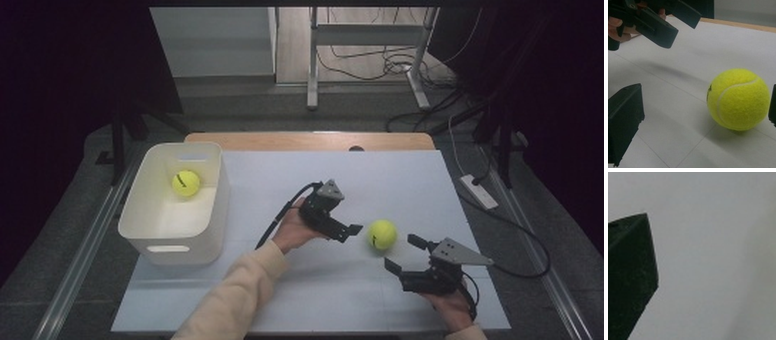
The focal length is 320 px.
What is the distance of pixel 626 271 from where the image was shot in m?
0.085

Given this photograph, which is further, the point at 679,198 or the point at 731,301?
the point at 679,198

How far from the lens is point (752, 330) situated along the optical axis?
0.171 meters

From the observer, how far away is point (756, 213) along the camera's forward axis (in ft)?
0.705

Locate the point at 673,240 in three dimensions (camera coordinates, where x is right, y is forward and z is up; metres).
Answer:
(-0.010, 0.208, 0.010)

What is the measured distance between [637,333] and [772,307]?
7.4 centimetres

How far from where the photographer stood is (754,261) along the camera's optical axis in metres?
0.194

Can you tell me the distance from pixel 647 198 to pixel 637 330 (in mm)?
93

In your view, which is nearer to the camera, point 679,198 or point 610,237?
point 610,237

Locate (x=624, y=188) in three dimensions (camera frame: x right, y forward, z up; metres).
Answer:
(-0.044, 0.236, 0.047)

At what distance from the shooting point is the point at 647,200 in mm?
228

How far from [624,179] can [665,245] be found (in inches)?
2.57

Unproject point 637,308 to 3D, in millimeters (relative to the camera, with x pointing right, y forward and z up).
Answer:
(-14, 90, -14)

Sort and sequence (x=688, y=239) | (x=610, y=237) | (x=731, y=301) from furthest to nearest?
(x=688, y=239) → (x=731, y=301) → (x=610, y=237)

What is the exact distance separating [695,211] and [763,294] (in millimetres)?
76

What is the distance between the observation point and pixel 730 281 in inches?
7.42

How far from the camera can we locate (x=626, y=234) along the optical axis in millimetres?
85

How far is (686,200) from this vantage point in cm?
22.6

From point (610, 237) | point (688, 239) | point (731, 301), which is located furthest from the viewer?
point (688, 239)

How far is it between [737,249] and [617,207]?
0.085 meters

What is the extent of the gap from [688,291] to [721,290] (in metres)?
0.019

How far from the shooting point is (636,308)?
89 mm
